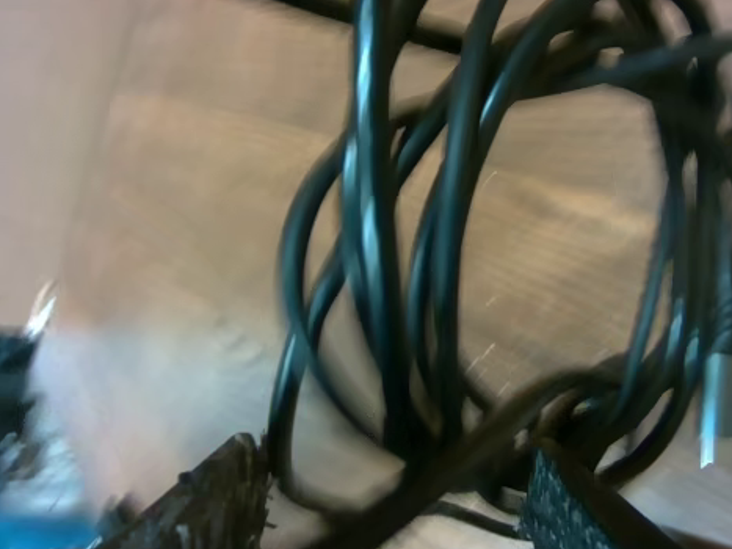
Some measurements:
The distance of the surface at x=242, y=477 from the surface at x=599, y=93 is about 224 millimetres.
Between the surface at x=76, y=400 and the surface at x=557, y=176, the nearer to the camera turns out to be the surface at x=557, y=176.
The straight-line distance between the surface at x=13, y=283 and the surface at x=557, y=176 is 801 millimetres.
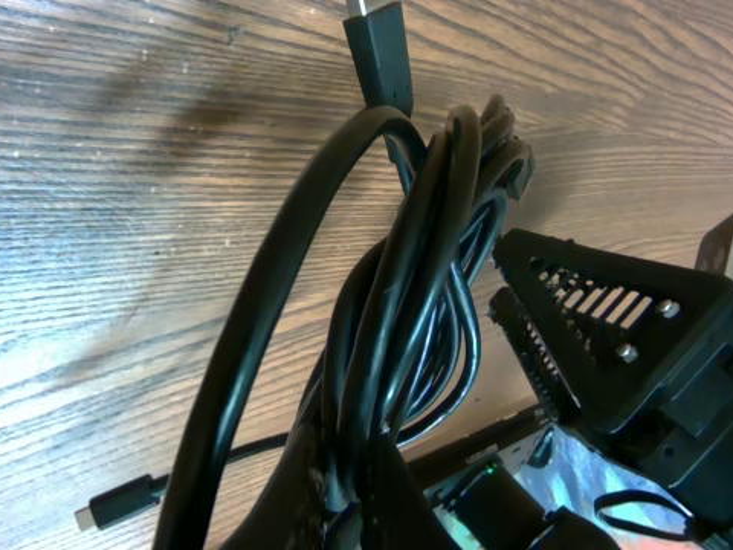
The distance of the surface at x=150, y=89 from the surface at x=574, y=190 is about 284 millimetres.
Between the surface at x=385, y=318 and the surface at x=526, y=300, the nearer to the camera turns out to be the surface at x=385, y=318.
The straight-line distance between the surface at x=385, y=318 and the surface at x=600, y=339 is 133 millimetres.
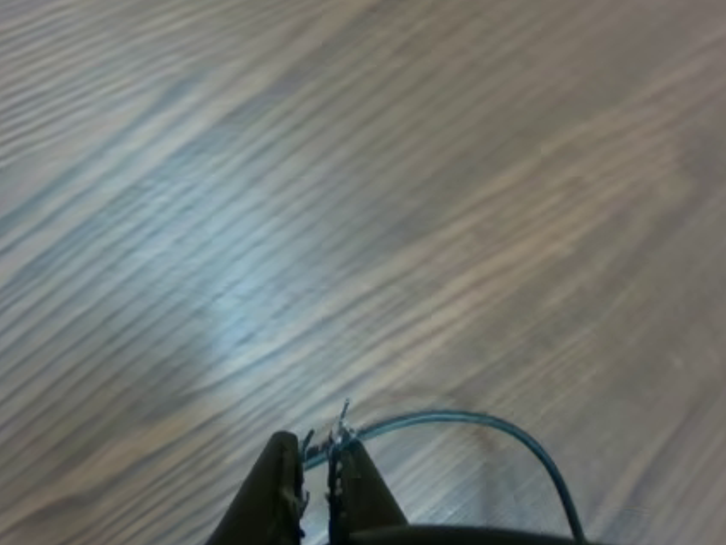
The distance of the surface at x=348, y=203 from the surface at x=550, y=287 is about 117 millimetres.
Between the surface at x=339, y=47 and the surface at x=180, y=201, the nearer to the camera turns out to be the surface at x=180, y=201.
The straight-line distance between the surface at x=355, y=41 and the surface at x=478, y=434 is 203 millimetres.
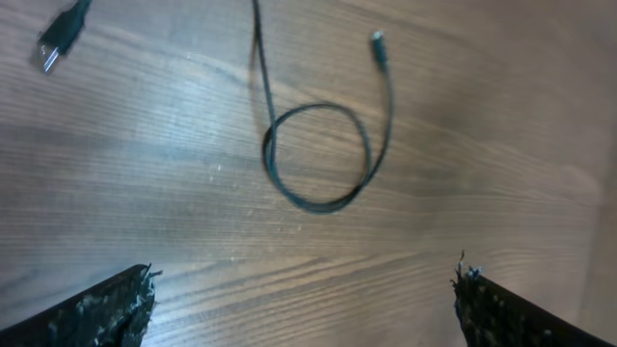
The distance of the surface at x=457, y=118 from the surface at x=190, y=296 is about 372 millimetres.
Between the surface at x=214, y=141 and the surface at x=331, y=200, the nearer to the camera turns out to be the surface at x=214, y=141.
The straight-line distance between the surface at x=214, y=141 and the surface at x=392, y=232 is 233 millimetres.
